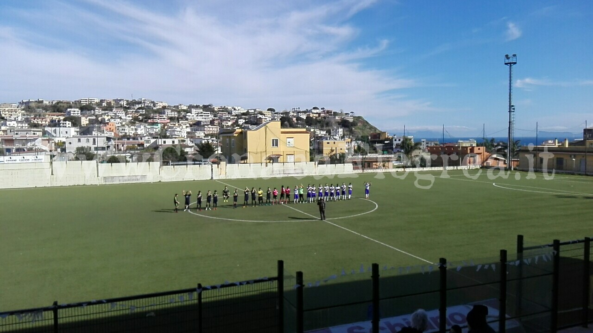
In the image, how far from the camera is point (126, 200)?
101ft

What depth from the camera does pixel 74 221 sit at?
2256cm

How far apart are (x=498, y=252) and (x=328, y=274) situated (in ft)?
22.6

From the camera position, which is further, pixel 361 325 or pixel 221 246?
pixel 221 246

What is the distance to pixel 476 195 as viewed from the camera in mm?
31734

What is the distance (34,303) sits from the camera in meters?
11.0

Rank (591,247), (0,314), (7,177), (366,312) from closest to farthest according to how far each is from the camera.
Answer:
(0,314)
(366,312)
(591,247)
(7,177)

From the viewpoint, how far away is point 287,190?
28688 mm

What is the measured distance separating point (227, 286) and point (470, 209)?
2241 centimetres

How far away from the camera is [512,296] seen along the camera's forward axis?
25.1 ft

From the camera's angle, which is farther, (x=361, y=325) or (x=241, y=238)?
(x=241, y=238)

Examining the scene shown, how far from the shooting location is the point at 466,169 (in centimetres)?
5884

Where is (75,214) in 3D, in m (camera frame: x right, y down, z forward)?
(-12.65, 2.77, 24.58)

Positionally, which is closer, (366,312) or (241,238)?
(366,312)

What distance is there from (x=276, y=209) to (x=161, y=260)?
12.2m

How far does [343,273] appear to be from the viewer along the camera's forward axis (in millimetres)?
12508

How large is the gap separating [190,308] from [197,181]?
1441 inches

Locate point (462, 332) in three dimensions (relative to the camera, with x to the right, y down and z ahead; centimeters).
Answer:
(294, 295, 759)

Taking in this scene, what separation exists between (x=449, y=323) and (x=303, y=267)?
6762mm

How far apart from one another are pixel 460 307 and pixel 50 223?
20873 millimetres

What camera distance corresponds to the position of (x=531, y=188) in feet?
119

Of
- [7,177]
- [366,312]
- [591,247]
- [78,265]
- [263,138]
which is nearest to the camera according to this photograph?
[366,312]

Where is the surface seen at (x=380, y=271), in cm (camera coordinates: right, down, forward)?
(137, 171, 698)
